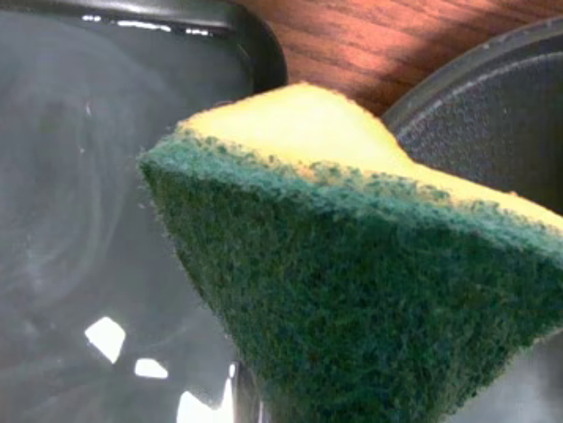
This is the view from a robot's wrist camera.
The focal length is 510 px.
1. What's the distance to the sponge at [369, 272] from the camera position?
0.054 m.
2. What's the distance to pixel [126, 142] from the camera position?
0.222 m.
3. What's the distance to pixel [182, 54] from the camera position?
0.218 m.
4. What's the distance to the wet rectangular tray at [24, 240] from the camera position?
0.223 m.
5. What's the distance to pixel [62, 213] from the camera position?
0.223 m.
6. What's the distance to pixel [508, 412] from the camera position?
0.278 m.
